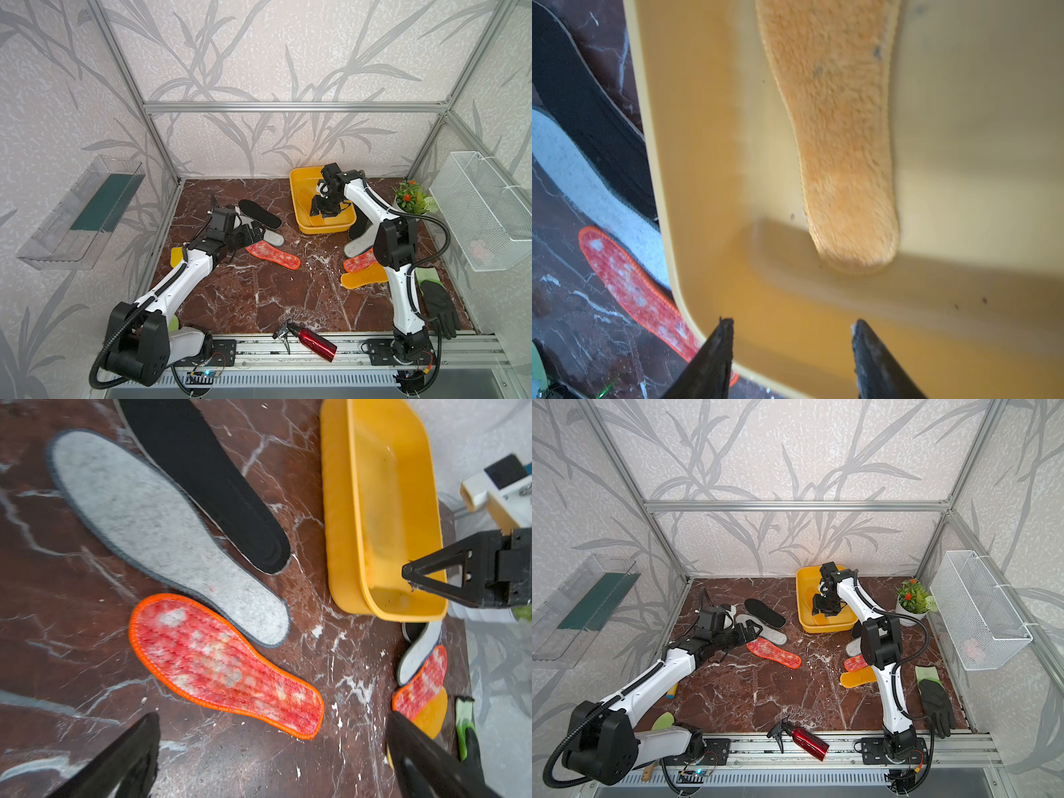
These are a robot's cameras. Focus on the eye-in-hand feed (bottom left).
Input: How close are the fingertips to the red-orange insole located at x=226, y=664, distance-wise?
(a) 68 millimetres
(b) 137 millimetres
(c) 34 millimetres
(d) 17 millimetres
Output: (b) 137 millimetres
